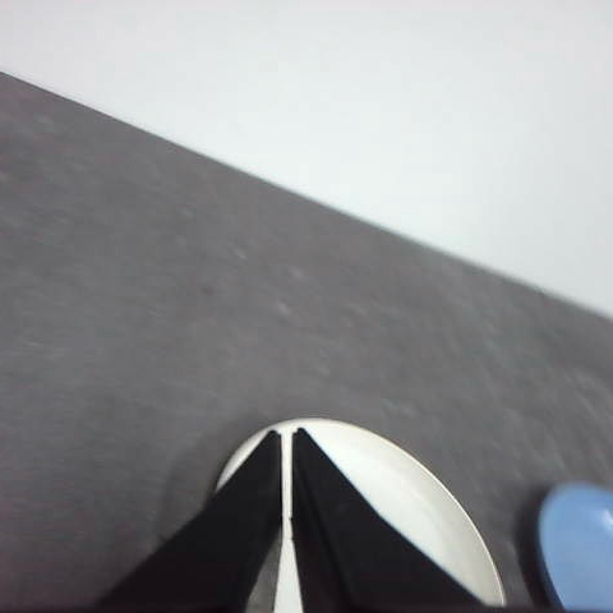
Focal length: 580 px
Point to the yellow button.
I don't see any yellow button in this image.
